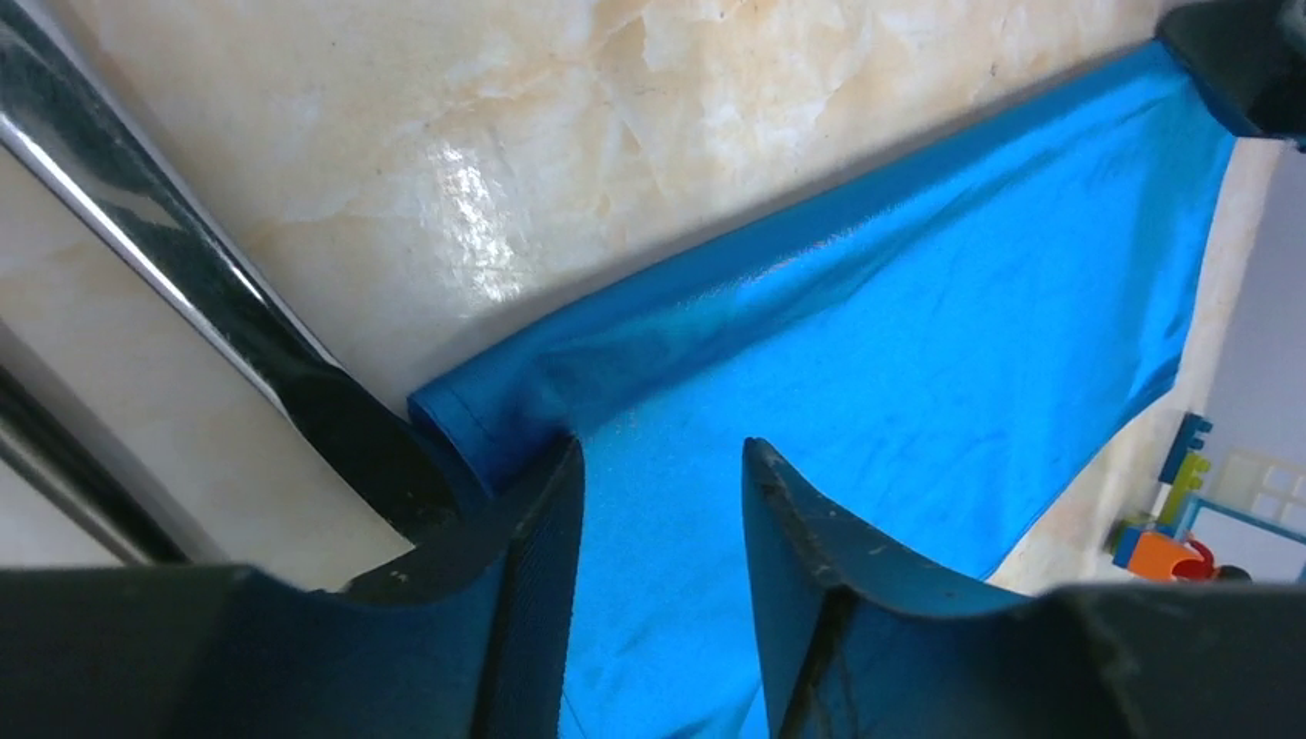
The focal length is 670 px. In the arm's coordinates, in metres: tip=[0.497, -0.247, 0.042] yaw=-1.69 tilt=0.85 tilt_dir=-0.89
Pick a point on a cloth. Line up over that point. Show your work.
Cloth: at (927, 330)
Where the gripper would land: (629, 437)
Gap right in the image: about 0.132 m
Gap up in the image: about 0.007 m
Image right, in the arm's axes = (cos(yaw), sin(yaw)) = (cos(-1.69), sin(-1.69)) = (-0.119, -0.993)
Image up, in the arm's axes = (-sin(yaw), cos(yaw)) = (0.993, -0.119)
Move = gap right * image right + gap up * image up = 0.132 * (-0.119, -0.993) + 0.007 * (0.993, -0.119) = (-0.009, -0.132) m
New position = tip + move = (0.497, -0.247) + (-0.009, -0.132) = (0.488, -0.379) m
Length of the move = sqrt((-0.009)^2 + (-0.132)^2) = 0.132 m
Lined up before the move (within 0.02 m)? 0.132 >= 0.02, so no
